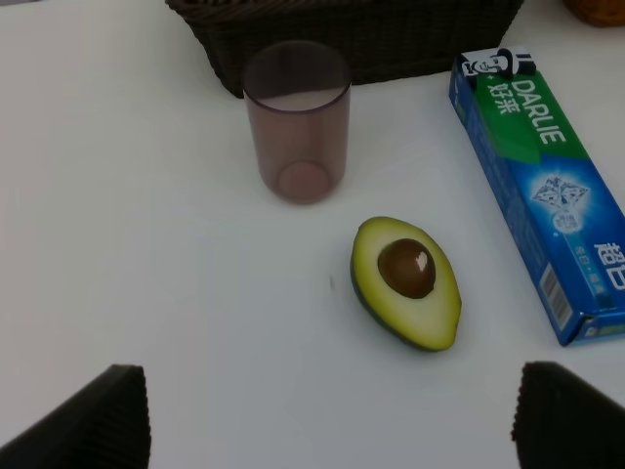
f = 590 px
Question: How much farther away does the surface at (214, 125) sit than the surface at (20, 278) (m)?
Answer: 0.083

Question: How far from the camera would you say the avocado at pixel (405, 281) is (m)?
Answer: 0.347

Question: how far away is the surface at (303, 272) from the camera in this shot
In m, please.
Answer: 0.394

